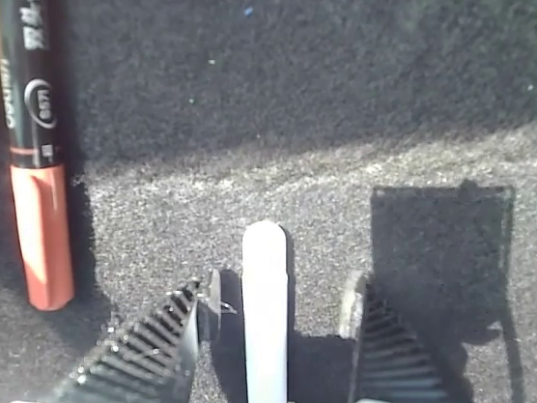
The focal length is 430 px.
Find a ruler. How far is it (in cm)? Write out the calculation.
Pixel: (265, 377)
Opposite edges: (244, 340), (286, 337)
Size in pixels = sqrt((286 - 244)^2 + (340 - 337)^2) = 42 px
Real size ≈ 1.3 cm
Distance from the camera = focal length * real size / size in pixels = 430 * 1.3 / 42 = 13.3 cm
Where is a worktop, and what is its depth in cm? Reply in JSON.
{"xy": [364, 86], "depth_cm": 11.5}
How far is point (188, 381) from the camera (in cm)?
11.0
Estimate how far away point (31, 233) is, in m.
0.122
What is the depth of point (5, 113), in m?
0.120
